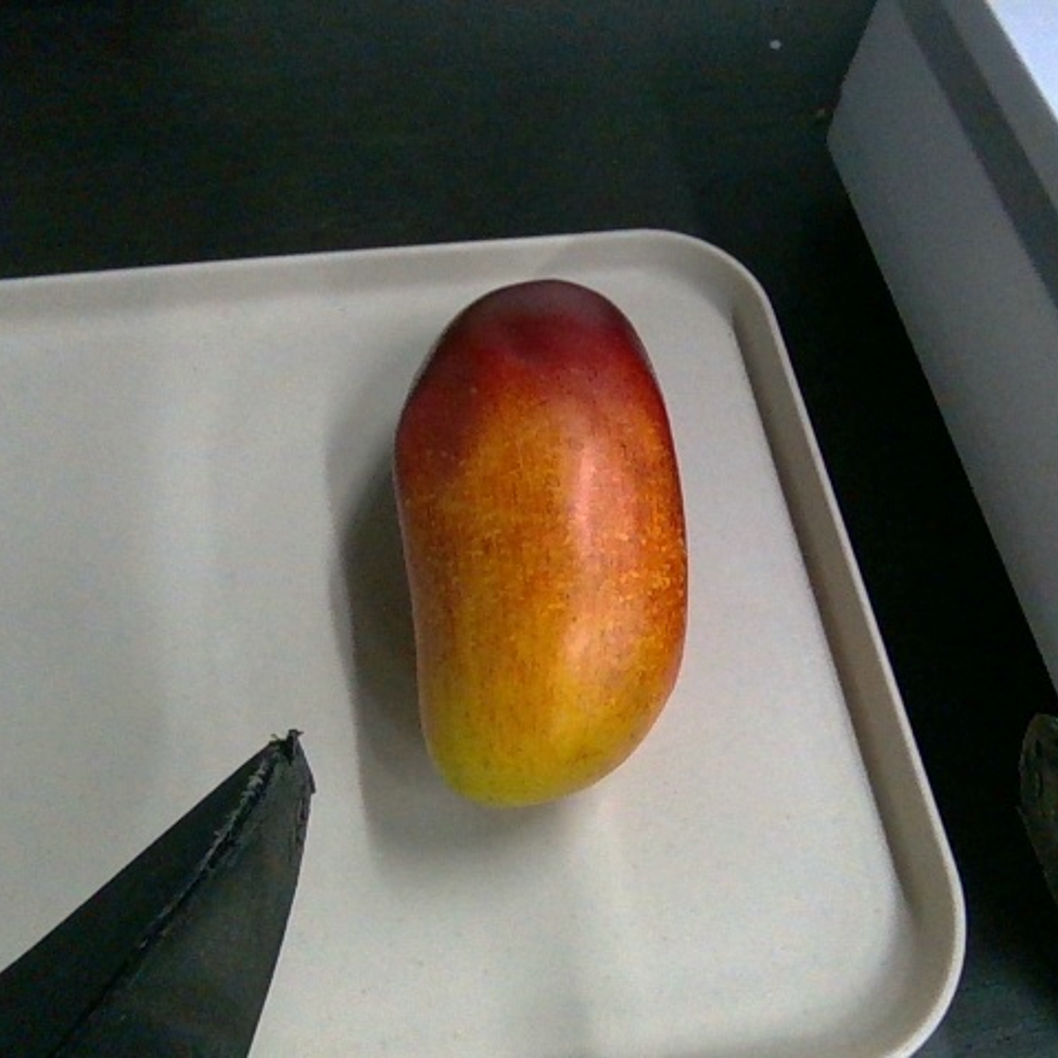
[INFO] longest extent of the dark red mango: 107 millimetres
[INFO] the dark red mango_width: 55 millimetres
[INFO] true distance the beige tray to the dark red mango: 126 millimetres
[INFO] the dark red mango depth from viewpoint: 161 millimetres
